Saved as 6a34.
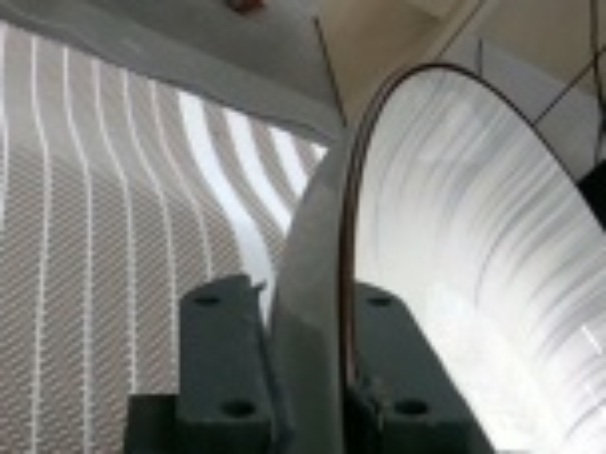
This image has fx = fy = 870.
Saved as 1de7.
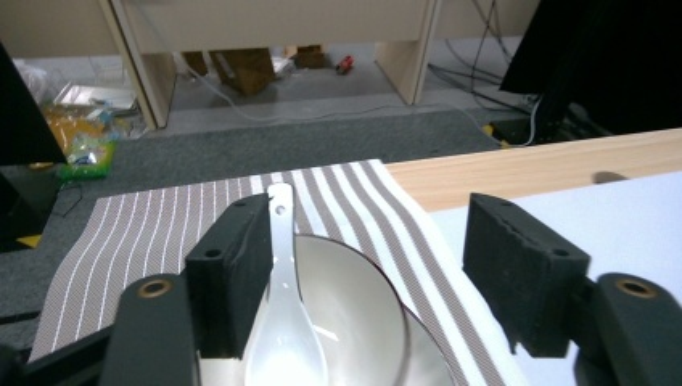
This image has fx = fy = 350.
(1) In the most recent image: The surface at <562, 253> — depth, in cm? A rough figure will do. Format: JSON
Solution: {"answer_cm": 7}
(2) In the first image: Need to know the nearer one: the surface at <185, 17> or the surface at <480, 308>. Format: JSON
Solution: {"answer": "surface at <480, 308>"}
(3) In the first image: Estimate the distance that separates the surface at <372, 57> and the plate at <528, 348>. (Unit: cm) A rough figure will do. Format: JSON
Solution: {"answer_cm": 177}
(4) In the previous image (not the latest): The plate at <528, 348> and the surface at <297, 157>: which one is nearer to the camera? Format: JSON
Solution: {"answer": "plate at <528, 348>"}
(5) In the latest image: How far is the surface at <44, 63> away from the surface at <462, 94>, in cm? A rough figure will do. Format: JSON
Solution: {"answer_cm": 214}
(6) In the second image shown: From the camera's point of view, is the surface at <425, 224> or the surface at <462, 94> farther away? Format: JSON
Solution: {"answer": "surface at <462, 94>"}
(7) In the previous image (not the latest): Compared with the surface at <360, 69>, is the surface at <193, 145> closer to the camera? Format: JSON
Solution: {"answer": true}
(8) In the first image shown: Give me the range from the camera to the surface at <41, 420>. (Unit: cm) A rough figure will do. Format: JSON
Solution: {"answer_cm": 19}
